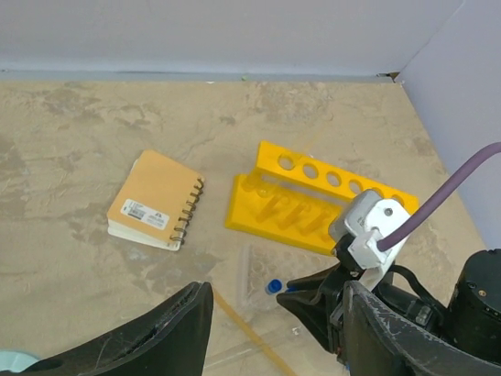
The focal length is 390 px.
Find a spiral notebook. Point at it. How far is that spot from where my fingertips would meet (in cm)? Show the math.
Where the fingertips would meet: at (276, 290), depth ≈ 14.8 cm
Spiral notebook: at (155, 200), depth ≈ 45.4 cm
Forward = object depth − fingertip depth = 45.4 − 14.8 = 30.6 cm
Right of the fingertips ≈ -15.6 cm
Down from the fingertips ≈ -5.2 cm
Total distance = √(forward² + right² + down²) = √(30.6² + (-15.6)² + (-5.2)²) = 34.7 cm
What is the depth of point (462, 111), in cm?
72.3
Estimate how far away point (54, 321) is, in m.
0.38
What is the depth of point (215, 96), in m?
0.57
